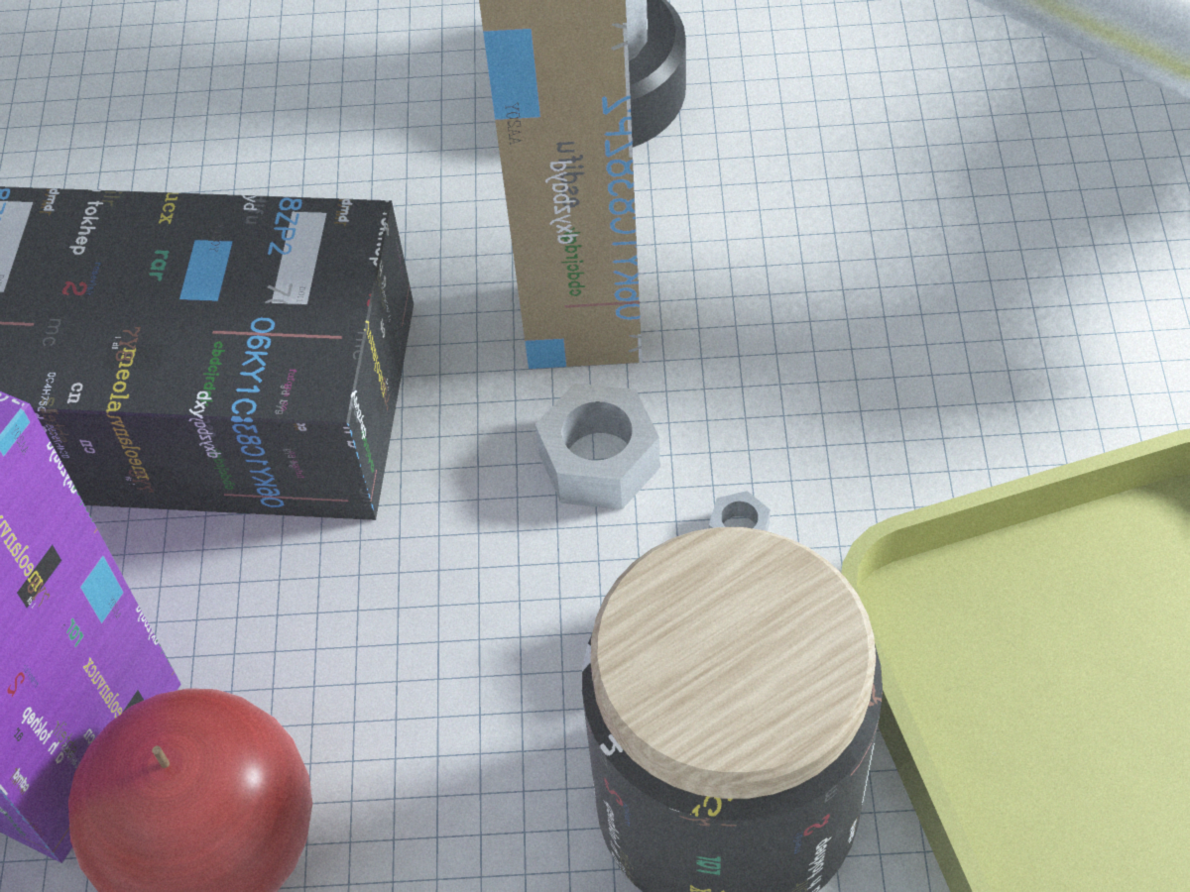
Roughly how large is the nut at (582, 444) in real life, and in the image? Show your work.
True size ≈ 4.3 cm
Opposite edges: (538, 440), (658, 452)
Apparent size = √((658 − 538)² + (452 − 440)²) = 121 px
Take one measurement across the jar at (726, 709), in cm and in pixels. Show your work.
True size ≈ 8.2 cm
Opposite edges: (584, 709), (880, 709)
Apparent size = 880 − 584 = 296 px
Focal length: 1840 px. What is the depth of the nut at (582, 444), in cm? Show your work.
Depth = focal length × true size / apparent size = 1840 × 4.3 / 121 = 65.4 cm
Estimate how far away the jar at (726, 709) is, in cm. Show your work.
Depth = focal length × true size / apparent size = 1840 × 8.2 / 296 = 51.0 cm
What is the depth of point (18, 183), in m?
0.754
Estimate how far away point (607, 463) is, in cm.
64.2
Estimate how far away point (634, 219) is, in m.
0.620
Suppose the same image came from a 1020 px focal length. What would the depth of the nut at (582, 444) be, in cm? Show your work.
Depth = focal length × true size / apparent size = 1020 × 4.3 / 121 = 36.2 cm
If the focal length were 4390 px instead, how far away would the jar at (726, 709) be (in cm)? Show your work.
Depth = focal length × true size / apparent size = 4390 × 8.2 / 296 = 121.6 cm
